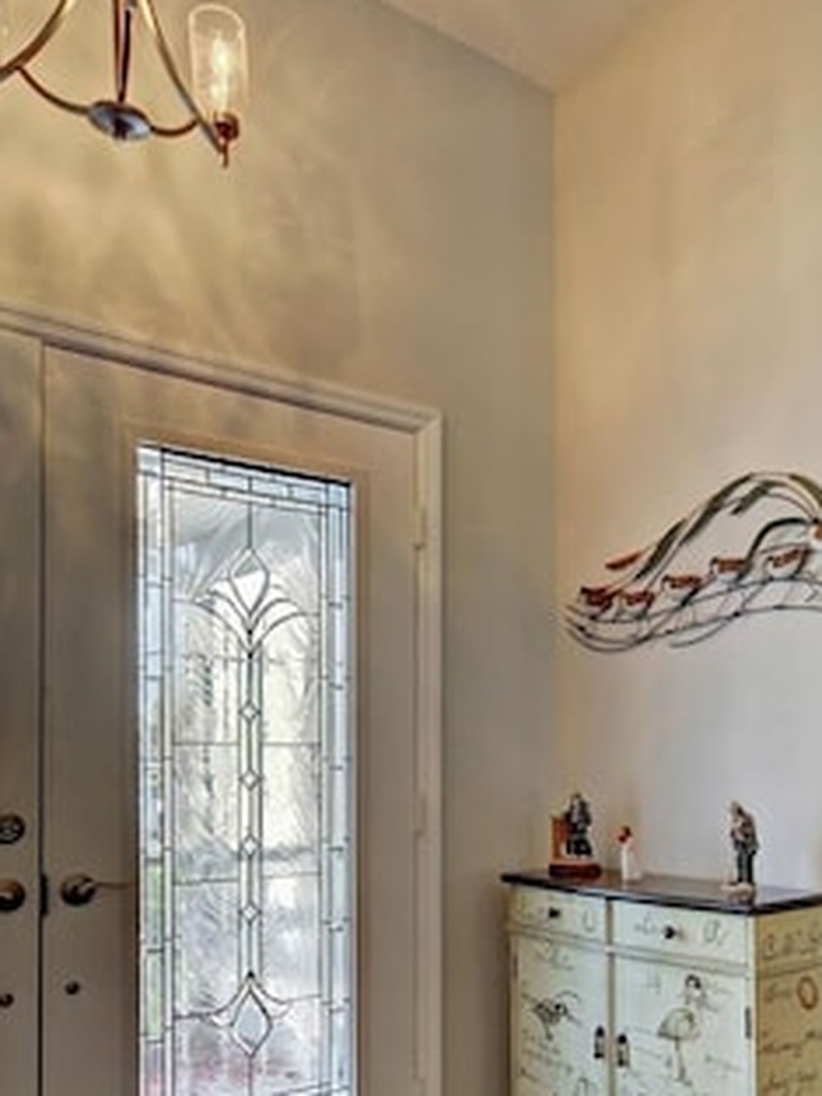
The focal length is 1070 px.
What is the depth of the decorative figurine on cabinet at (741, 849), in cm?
263.3
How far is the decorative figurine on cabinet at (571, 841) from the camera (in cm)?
304.5
